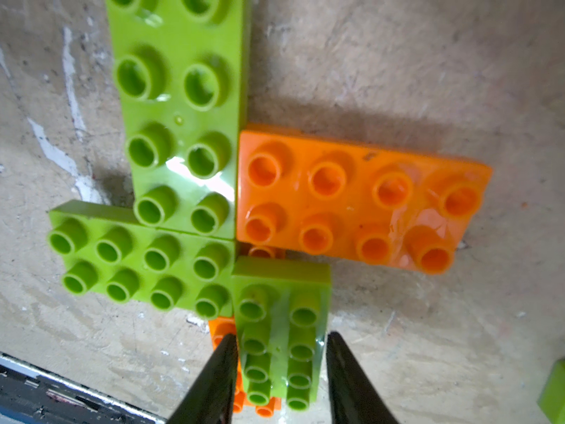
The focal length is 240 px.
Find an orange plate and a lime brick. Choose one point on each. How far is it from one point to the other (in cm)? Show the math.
Orange plate: at (378, 206), depth ~ 6.4 cm
Lime brick: at (279, 290), depth ~ 7.6 cm
Difference across the image ~ 3.6 cm
Depth difference = 7.6 - 6.4 = 1.2 cm
Distance = sqrt(difference across the image**2 + depth difference**2) = sqrt(3.6**2 + 1.2**2) = 3.8 cm
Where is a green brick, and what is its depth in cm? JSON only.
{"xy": [180, 43], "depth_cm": 5.5}
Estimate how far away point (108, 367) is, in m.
0.146
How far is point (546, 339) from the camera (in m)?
0.101
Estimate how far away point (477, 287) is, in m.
0.095
